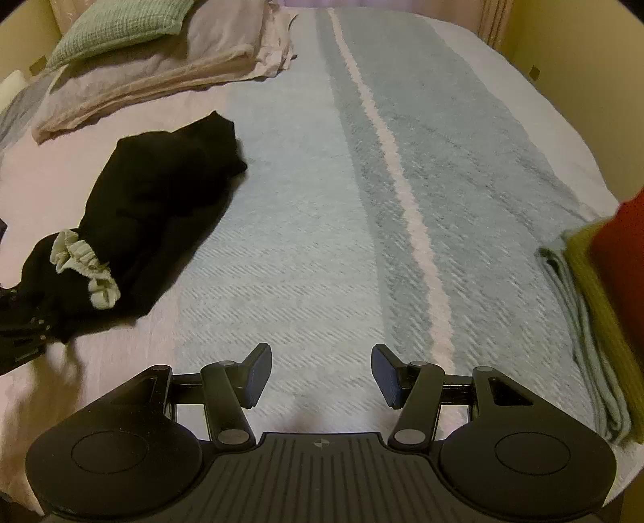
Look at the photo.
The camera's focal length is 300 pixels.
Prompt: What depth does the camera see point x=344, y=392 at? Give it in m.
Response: Looks like 0.268 metres.

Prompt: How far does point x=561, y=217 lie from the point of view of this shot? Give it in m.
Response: Point x=561, y=217 sits about 0.350 metres away.

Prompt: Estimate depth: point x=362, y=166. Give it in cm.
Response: Maybe 39.8 centimetres.

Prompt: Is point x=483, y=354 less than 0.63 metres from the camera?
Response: yes

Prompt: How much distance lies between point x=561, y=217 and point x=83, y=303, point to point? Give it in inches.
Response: It's about 26.7 inches.

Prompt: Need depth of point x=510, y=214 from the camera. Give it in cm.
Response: 35.5 centimetres or so.

